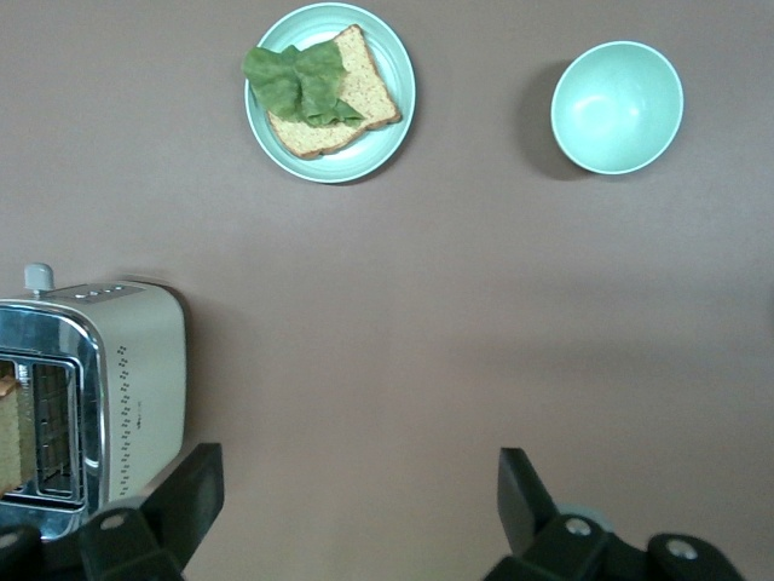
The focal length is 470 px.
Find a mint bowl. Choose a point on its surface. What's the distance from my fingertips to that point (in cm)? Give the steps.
Where the fingertips would meet: at (361, 473), depth ≈ 16.4 cm
Mint bowl: at (617, 107), depth ≈ 53.5 cm
Ahead = object depth - fingertip depth = 53.5 - 16.4 = 37.1 cm
Right of the fingertips ≈ 27.1 cm
Down from the fingertips ≈ -27.9 cm
Straight-line distance = sqrt(ahead^2 + right^2 + down^2) = sqrt(37.1^2 + 27.1^2 + (-27.9)^2) = 53.8 cm
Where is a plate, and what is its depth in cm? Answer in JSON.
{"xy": [377, 148], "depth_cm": 56.1}
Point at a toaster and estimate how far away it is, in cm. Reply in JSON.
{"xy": [91, 387], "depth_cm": 45.0}
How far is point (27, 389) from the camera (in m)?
0.46
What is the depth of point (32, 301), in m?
0.45
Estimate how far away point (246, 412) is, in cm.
63.5
